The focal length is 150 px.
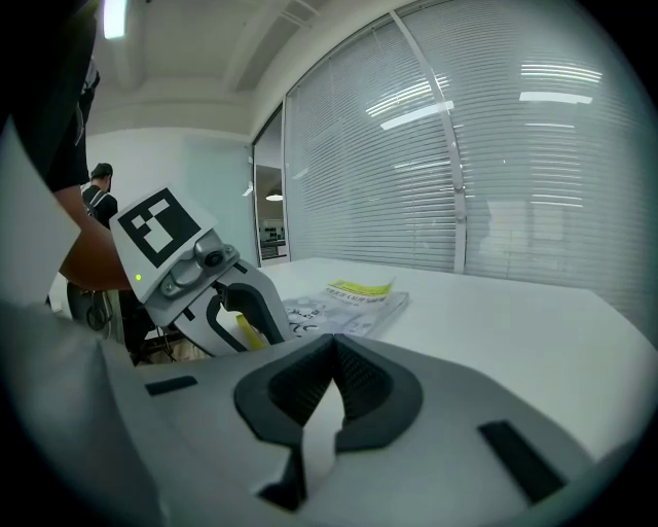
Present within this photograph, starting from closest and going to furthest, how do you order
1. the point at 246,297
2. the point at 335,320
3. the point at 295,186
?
1. the point at 246,297
2. the point at 335,320
3. the point at 295,186

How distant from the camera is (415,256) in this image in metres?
0.547

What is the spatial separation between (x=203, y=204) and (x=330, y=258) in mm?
1641

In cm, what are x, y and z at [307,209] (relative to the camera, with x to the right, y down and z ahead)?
(-15.3, -33.1, 97.2)

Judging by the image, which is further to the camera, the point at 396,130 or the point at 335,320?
the point at 396,130

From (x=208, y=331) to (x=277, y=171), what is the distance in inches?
114.03

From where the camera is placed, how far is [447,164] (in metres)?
0.401

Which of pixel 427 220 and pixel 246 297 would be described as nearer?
pixel 246 297

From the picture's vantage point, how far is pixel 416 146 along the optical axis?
0.460 m

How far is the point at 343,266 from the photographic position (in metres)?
0.653

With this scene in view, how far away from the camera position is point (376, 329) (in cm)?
22.0

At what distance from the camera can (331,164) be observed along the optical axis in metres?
0.774

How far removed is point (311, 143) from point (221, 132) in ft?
5.152

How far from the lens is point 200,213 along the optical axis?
119mm

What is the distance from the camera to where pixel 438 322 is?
21.3 centimetres

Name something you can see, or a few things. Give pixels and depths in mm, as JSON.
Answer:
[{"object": "book", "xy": [344, 304], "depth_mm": 273}]

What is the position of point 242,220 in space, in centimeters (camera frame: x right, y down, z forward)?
(-109.0, -48.6, 171.2)

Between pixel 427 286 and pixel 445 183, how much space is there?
0.361 metres
